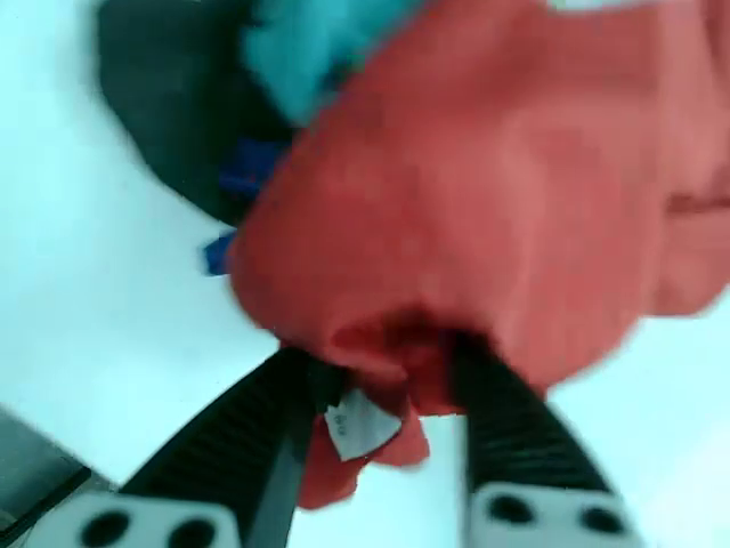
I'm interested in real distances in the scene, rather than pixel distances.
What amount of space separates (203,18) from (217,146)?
5.1cm

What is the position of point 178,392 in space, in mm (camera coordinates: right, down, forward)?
(-95, 60, 264)

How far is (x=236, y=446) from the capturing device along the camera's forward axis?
92 mm

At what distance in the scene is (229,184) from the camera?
0.207 metres

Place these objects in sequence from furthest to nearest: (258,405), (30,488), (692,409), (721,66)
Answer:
(30,488) > (692,409) > (721,66) > (258,405)

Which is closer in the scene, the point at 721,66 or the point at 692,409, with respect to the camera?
the point at 721,66

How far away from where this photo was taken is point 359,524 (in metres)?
0.259

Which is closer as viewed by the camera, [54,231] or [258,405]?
[258,405]

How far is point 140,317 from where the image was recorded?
26.0 cm

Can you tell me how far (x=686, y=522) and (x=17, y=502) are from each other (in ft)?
3.120

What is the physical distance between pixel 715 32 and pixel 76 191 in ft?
0.899

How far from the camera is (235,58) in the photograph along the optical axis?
212mm

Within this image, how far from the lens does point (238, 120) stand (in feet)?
0.714

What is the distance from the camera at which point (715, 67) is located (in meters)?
0.172

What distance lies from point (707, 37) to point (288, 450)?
0.186 metres

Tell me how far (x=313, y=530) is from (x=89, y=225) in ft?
0.622

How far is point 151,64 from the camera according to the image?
0.223 m

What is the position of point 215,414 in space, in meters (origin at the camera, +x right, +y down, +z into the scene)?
(-0.029, 0.027, 0.099)

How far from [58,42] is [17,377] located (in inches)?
6.82

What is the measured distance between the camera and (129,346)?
264mm

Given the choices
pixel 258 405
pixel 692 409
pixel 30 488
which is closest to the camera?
pixel 258 405

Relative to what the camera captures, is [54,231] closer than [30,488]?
Yes

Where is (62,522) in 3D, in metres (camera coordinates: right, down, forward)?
(-0.042, 0.035, 0.072)
